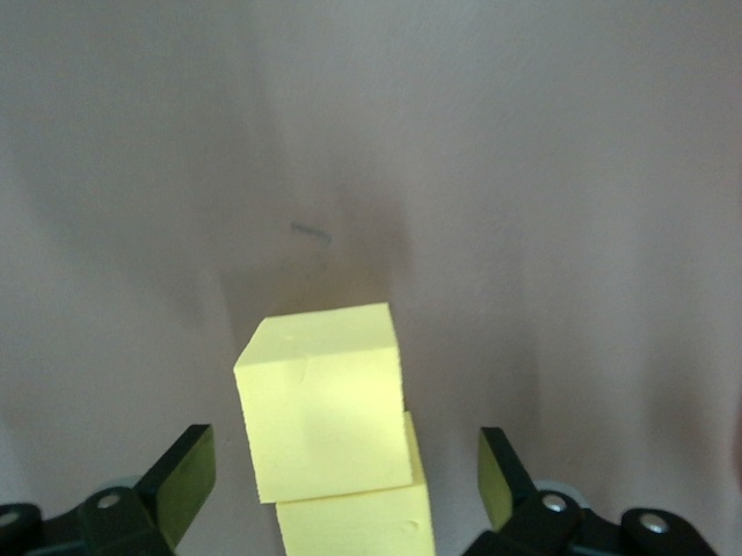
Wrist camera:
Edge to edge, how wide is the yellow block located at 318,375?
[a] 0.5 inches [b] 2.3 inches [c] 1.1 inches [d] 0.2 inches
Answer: b
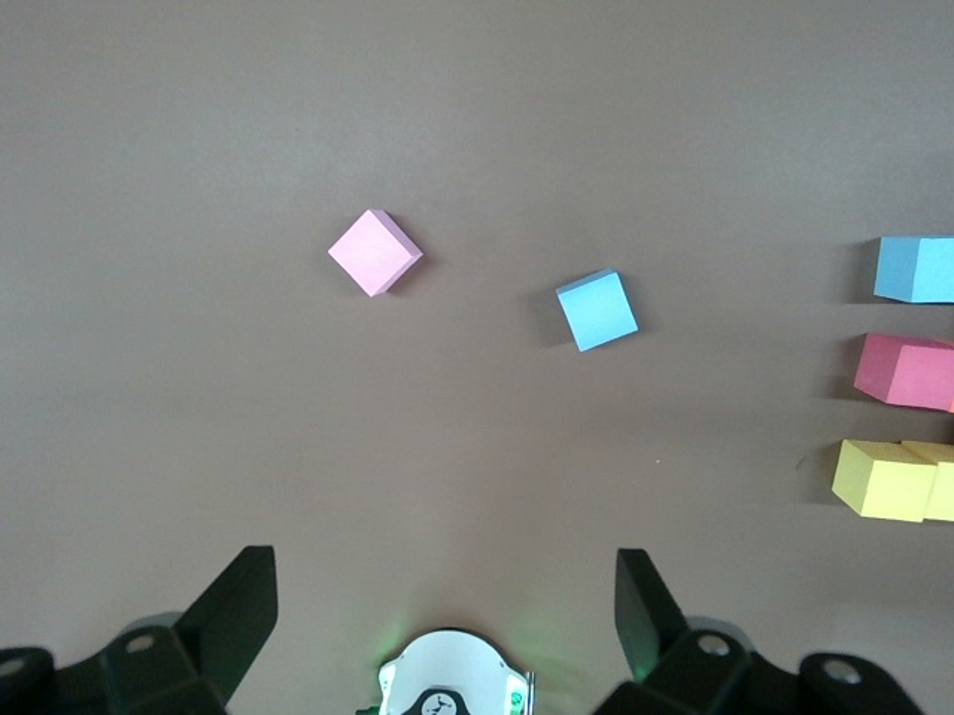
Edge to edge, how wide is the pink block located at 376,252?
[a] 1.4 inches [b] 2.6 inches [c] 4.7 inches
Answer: b
